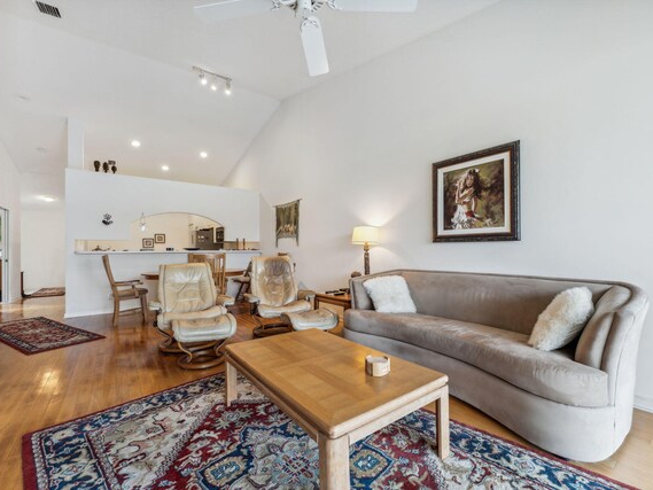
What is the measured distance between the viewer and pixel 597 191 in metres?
2.33

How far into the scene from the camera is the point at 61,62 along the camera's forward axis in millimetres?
4598

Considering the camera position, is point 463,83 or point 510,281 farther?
point 463,83

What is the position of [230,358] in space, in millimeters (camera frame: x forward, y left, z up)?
(2098, 643, -761)

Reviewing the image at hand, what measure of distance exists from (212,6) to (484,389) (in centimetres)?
317

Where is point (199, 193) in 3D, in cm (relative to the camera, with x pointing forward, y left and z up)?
(649, 262, 107)

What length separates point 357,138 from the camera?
14.6 feet

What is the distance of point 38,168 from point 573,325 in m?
10.2

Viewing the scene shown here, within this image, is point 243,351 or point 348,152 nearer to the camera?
point 243,351

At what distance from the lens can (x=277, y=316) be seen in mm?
3492

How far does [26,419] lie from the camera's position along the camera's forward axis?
2.07 m

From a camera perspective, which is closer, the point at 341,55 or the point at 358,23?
the point at 358,23

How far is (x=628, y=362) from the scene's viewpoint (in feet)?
5.42

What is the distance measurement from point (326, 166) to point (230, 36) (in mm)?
2137

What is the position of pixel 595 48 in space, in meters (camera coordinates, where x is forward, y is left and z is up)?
(2.34, -2.08, 1.52)

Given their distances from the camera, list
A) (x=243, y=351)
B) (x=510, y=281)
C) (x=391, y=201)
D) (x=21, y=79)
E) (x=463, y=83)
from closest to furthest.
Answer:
(x=243, y=351), (x=510, y=281), (x=463, y=83), (x=391, y=201), (x=21, y=79)

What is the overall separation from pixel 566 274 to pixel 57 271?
12348 mm

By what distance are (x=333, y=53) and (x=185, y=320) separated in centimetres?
377

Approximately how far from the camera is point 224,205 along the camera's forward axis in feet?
22.1

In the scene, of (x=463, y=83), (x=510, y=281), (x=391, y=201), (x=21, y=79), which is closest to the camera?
(x=510, y=281)

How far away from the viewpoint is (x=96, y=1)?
3541 millimetres

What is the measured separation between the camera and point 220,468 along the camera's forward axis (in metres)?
1.58

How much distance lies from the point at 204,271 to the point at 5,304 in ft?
19.3
